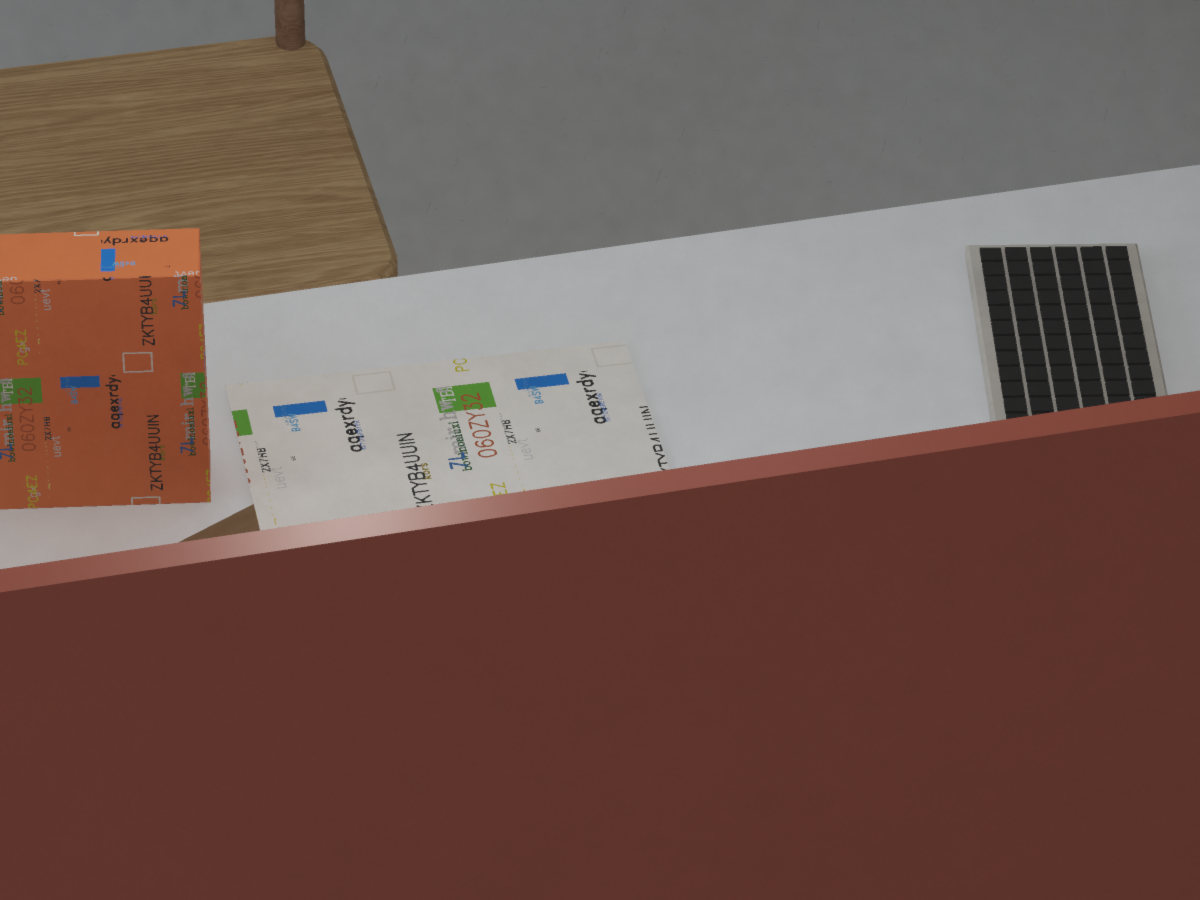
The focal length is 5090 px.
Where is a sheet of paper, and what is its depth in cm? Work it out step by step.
Location: (441, 432)
Endpoints: (243, 457), (644, 398)
Size in pixels = √((644 - 243)² + (457 - 398)²) = 405 px
Actual size ≈ 29.7 cm
Depth = focal length × actual size / size in pixels = 5090 × 29.7 / 405 = 373.3 cm
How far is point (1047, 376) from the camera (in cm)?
369.8
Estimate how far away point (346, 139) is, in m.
4.674
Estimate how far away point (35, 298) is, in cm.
348.2
